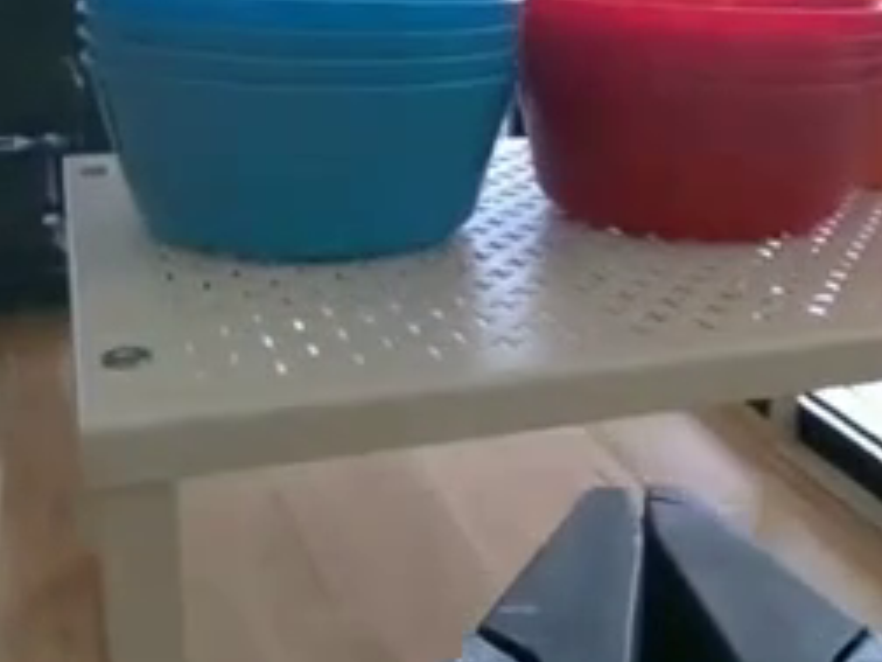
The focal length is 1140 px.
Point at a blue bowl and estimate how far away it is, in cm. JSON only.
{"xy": [281, 173], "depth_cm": 25.7}
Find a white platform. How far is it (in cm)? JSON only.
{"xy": [544, 323], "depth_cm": 25.3}
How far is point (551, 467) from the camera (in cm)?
51.7
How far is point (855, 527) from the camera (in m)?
0.476
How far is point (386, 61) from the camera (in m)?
0.256
